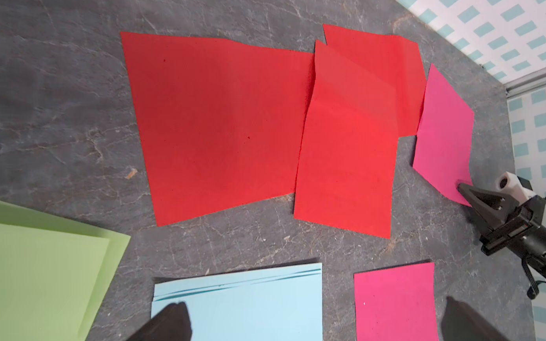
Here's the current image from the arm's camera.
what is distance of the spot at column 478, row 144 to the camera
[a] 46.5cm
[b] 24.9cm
[a] 46.5cm
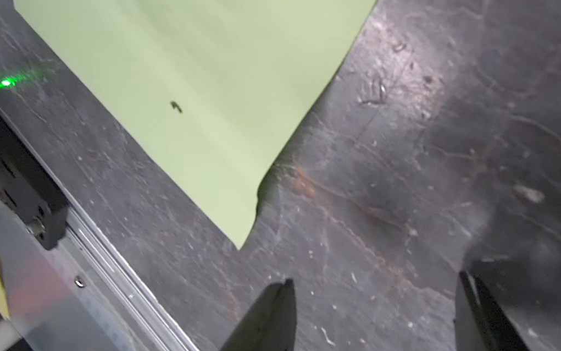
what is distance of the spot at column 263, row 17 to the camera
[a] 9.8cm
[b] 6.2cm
[a] 9.8cm
